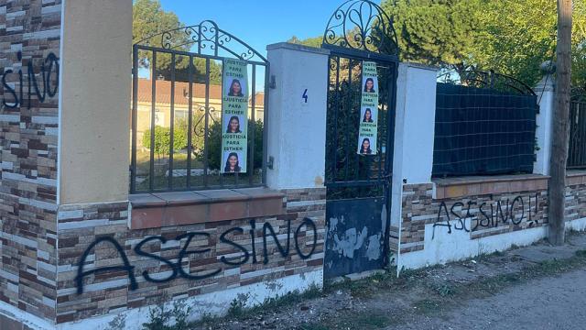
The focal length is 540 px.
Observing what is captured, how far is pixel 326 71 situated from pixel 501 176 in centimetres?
421

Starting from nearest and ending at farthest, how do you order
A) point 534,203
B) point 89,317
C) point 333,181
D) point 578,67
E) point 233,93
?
point 89,317
point 233,93
point 333,181
point 534,203
point 578,67

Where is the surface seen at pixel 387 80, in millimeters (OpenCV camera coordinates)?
(1208, -1079, 6863)

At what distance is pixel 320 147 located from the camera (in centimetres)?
591

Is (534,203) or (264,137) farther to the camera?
(534,203)

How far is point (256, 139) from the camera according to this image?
8039 mm

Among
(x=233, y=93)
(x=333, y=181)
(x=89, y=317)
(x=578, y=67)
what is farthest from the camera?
(x=578, y=67)

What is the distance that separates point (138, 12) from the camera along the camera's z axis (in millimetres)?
36375

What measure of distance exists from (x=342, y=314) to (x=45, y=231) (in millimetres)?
2945

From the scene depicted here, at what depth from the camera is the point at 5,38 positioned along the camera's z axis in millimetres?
4605

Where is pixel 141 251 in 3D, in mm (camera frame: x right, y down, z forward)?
(-1277, 729, 4539)

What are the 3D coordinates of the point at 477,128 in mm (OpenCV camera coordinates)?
(2796, -548, 8164)

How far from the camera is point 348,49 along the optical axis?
6273mm

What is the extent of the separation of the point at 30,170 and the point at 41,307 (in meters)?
1.10

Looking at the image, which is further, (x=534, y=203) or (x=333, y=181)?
(x=534, y=203)

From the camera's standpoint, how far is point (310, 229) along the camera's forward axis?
586cm

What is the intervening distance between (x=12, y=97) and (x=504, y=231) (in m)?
7.12

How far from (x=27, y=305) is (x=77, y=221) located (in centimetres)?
89

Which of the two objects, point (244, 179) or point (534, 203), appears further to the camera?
point (534, 203)

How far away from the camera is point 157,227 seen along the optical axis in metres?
4.61

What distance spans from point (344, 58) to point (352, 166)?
1349mm

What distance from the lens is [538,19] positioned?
14734mm

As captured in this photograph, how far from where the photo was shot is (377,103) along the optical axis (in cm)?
667
